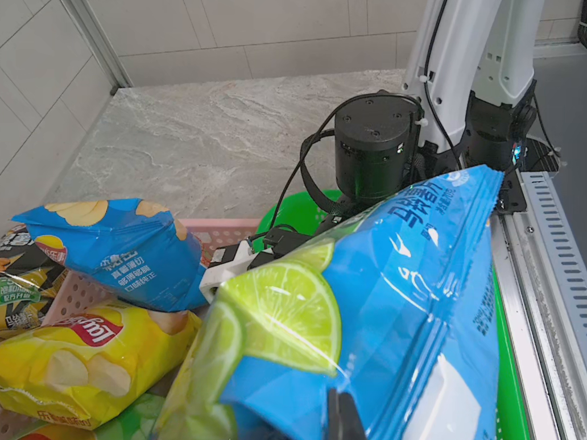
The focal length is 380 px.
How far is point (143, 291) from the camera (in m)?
0.399
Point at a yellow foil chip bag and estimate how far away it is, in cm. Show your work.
Position in the image: (67, 373)
Edges: (48, 326), (88, 428)
Size in the image = sqrt((88 - 48)^2 + (428 - 326)^2) = 110 px
Real size: about 9.8 cm
Depth = focal length * real size / size in the image = 380 * 9.8 / 110 = 33.9 cm
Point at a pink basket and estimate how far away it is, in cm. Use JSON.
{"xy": [219, 233], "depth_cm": 49.7}
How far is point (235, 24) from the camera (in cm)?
77.3
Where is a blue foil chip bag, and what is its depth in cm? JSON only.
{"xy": [120, 240], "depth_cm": 37.3}
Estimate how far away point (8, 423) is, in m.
0.374
